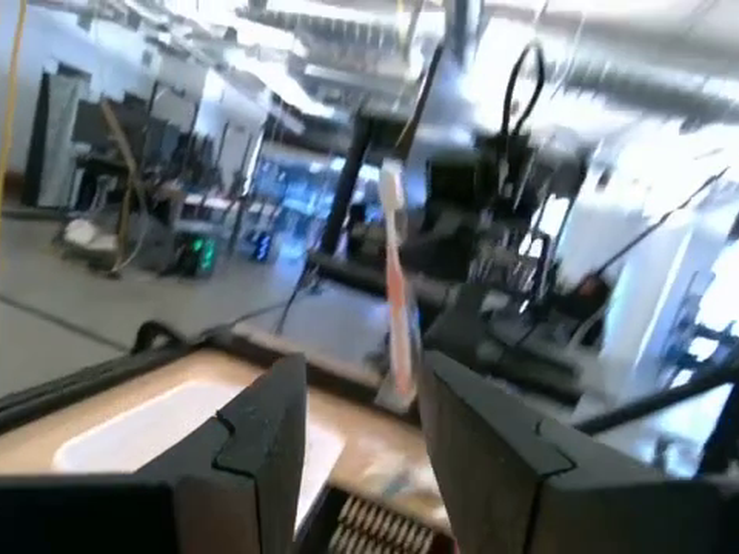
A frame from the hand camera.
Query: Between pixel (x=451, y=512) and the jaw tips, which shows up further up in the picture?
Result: the jaw tips
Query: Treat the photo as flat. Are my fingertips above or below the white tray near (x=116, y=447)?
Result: above
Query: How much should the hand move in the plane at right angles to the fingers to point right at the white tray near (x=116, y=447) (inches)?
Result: left: 6.0, down: 7.1
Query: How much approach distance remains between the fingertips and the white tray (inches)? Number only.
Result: 7.8
